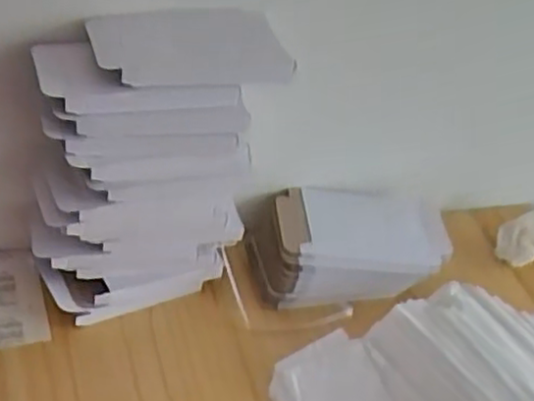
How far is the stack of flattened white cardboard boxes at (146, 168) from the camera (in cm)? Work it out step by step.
Edges: (162, 10), (162, 303)
Actual size ≈ 26.6 cm
Apparent size = 303 − 10 = 293 px
Focal length ≈ 720 px
Depth = focal length × actual size / apparent size = 720 × 26.6 / 293 = 65.4 cm
